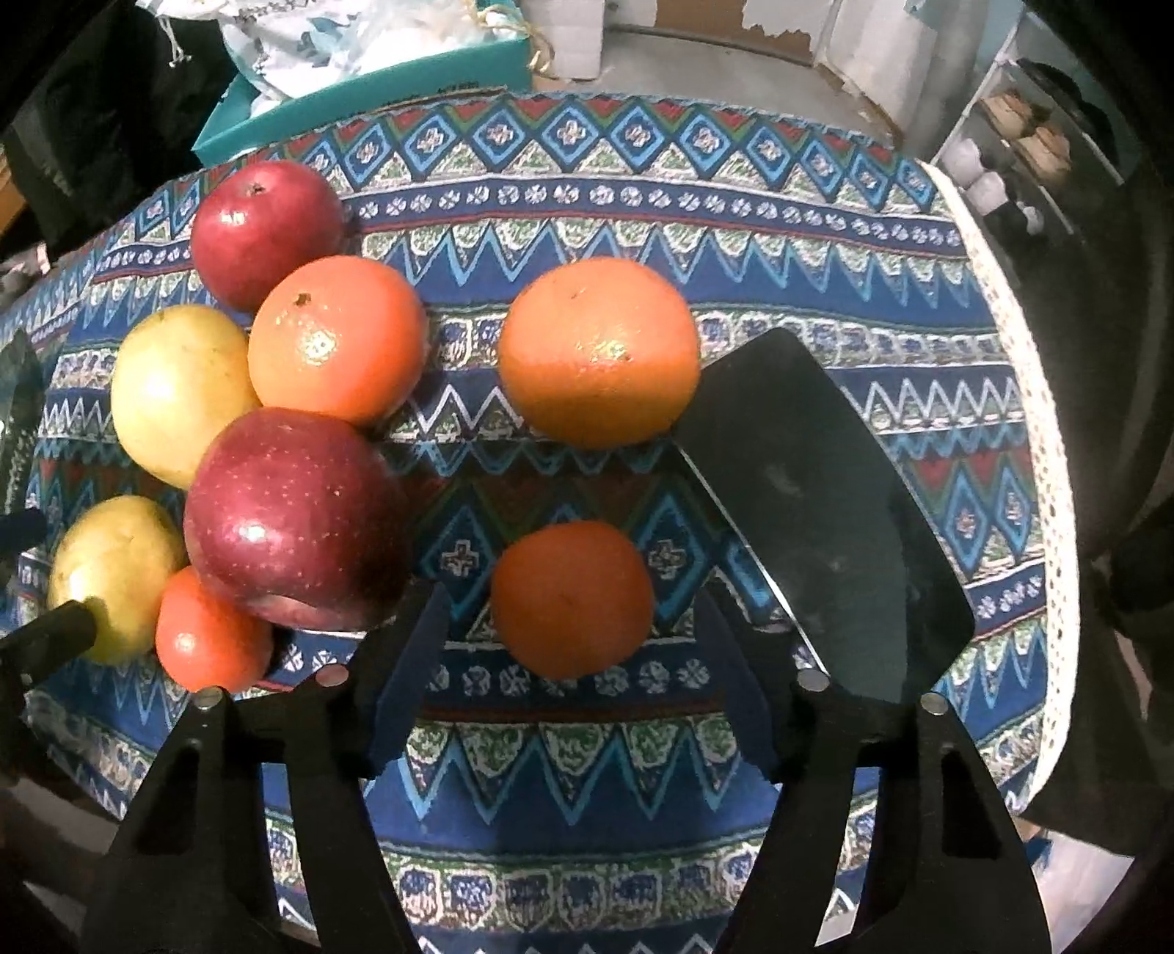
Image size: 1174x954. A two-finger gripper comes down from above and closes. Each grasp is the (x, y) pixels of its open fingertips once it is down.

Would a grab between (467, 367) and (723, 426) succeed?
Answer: Yes

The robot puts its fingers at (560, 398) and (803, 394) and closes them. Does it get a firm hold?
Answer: No

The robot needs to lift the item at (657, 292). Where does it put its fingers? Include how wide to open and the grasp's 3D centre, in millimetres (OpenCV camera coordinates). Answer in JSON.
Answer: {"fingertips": [[472, 375], [721, 373]], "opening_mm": 83, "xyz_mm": [9, -34, 145]}

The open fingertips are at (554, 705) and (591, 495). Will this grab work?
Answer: Yes

